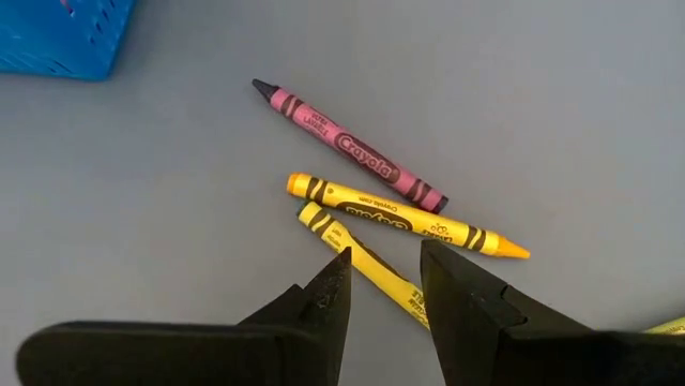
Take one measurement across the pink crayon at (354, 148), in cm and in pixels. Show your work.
True size ≈ 9.2 cm
Edges: (253, 80), (442, 208)
Size in pixels = √((442 - 253)² + (208 - 80)²) = 228 px
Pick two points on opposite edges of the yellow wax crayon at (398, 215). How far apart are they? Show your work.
True size ≈ 9.2 cm
Edges: (288, 181), (529, 255)
Size in pixels = √((529 - 288)² + (255 - 181)²) = 252 px
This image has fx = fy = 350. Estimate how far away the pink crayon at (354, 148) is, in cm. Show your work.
Distance from the camera = focal length · true size / size in pixels = 350 · 9.2 / 228 = 14.1 cm
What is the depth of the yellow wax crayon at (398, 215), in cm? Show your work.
Distance from the camera = focal length · true size / size in pixels = 350 · 9.2 / 252 = 12.8 cm
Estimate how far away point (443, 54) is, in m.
0.157
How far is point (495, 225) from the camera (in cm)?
13.3
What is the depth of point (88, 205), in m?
0.129
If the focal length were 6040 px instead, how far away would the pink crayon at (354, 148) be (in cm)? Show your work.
Distance from the camera = focal length · true size / size in pixels = 6040 · 9.2 / 228 = 243.7 cm
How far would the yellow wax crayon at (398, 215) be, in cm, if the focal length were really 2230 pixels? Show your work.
Distance from the camera = focal length · true size / size in pixels = 2230 · 9.2 / 252 = 81.4 cm
